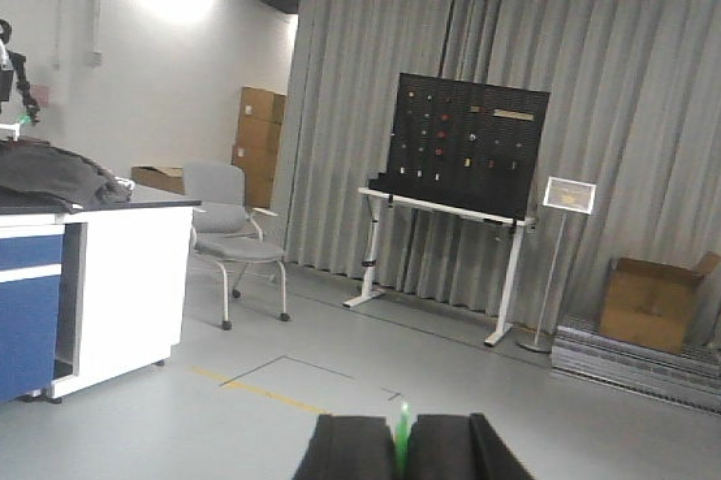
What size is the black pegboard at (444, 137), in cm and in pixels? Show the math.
Real size ≈ 92.8 cm
Edge pixels: (393, 127), (536, 157)
Size in pixels = √((536 − 393)² + (157 − 127)²) = 146 px
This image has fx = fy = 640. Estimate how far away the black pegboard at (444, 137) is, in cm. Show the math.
Depth = focal length × real size ÷ size in pixels = 640 × 92.8 ÷ 146 = 406.8 cm
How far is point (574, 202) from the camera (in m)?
3.998
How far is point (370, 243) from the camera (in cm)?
457.3
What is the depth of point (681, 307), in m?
3.810
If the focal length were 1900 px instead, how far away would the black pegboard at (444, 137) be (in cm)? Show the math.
Depth = focal length × real size ÷ size in pixels = 1900 × 92.8 ÷ 146 = 1207.7 cm
